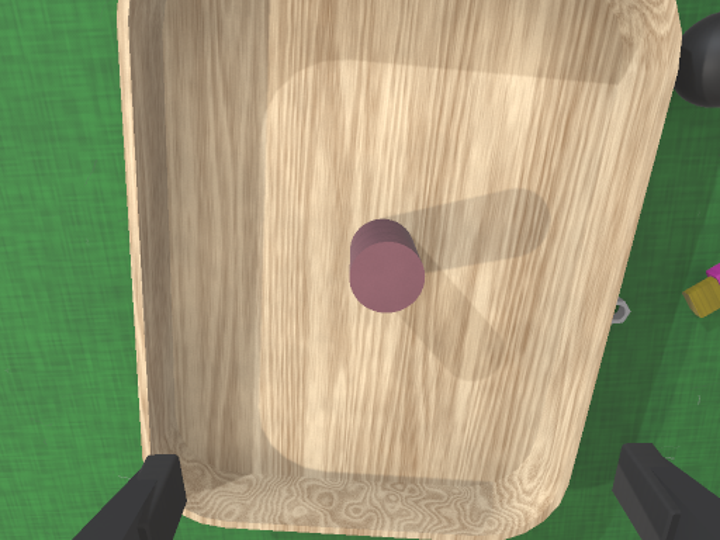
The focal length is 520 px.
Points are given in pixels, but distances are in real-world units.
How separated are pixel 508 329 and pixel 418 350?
51mm

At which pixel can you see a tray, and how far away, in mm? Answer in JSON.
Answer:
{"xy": [342, 148], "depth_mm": 254}

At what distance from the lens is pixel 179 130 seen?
25.0 centimetres

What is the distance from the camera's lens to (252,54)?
240mm

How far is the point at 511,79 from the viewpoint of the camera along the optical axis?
0.245 meters

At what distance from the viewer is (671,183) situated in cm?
26.4

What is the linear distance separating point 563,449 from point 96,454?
271mm

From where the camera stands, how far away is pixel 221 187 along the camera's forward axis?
25.9cm

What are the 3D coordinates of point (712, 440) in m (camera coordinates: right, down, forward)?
(0.215, 0.104, 0.316)

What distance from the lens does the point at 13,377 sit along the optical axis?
11.65 inches

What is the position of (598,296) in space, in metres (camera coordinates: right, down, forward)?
(0.115, 0.013, 0.249)

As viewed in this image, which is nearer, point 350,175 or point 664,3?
point 664,3

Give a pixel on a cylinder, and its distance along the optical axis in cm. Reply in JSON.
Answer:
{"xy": [386, 266], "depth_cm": 22.8}

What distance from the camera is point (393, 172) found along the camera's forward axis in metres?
0.258

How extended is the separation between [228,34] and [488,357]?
21.3 cm

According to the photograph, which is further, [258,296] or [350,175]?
[258,296]

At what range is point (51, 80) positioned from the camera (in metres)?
0.245

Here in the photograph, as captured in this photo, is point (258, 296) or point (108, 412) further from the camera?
point (108, 412)

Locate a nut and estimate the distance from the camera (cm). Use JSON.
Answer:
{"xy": [620, 312], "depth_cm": 28.4}

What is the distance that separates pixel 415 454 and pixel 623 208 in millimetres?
182
